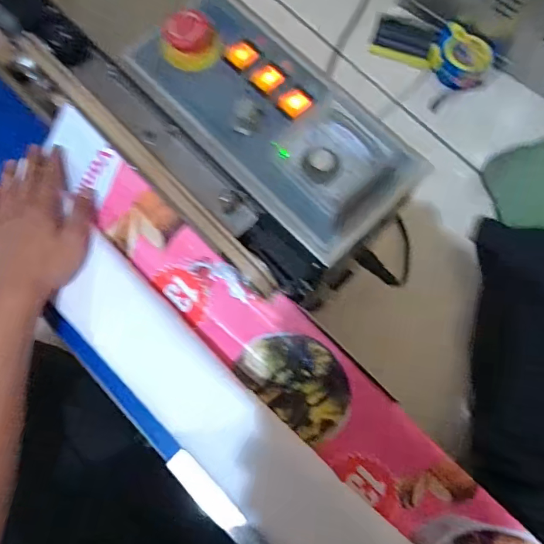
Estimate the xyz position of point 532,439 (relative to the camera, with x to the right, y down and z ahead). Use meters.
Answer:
(0.279, 0.179, 0.475)

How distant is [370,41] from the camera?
0.71 m

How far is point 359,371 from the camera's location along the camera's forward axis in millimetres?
393

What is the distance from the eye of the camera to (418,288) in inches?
25.33

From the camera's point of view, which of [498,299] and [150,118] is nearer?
[150,118]

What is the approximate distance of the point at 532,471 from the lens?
0.47 m

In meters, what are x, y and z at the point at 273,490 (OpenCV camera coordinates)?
(0.001, 0.192, 0.390)

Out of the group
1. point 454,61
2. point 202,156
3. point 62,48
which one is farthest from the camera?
point 454,61

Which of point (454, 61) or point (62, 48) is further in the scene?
point (454, 61)

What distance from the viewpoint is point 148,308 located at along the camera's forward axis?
0.43m

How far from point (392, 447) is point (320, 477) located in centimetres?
7.0

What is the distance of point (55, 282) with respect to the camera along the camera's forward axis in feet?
1.37

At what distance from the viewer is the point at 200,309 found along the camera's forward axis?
1.438 ft

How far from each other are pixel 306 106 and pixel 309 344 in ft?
0.68

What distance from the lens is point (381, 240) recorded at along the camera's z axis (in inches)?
23.43

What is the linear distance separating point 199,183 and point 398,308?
0.39 meters

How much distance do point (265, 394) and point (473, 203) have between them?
1.326 feet

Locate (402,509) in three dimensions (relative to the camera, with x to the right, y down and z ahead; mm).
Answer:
(118, 214, 401)

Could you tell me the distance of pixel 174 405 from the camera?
0.41 m

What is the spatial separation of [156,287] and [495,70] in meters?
0.59

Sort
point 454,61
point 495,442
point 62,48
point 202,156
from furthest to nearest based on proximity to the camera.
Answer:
point 454,61, point 495,442, point 62,48, point 202,156

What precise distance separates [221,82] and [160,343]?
244 millimetres
